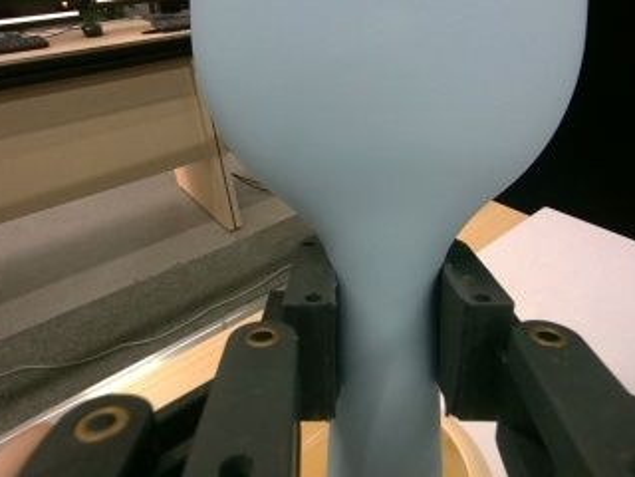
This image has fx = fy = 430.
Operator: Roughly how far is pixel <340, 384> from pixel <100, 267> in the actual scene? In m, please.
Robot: 1.785 m
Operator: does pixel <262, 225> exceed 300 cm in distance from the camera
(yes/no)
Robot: No
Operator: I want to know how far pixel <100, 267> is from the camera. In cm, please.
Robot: 167.4 cm
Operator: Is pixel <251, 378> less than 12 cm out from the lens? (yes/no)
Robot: Yes
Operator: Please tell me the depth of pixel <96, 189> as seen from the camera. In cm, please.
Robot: 143.6 cm
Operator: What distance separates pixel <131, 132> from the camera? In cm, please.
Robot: 141.1 cm
